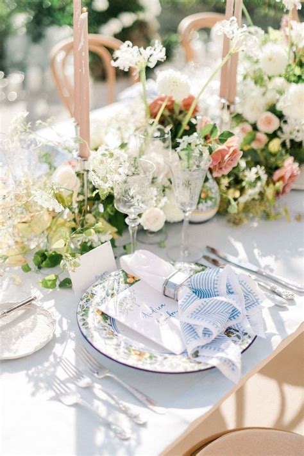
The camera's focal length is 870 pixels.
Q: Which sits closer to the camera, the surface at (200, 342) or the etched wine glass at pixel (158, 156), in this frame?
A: the surface at (200, 342)
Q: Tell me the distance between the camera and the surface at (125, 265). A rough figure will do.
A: 1.4 m
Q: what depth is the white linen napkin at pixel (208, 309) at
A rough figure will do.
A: 1.3 m
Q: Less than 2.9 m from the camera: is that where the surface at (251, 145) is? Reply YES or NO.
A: YES
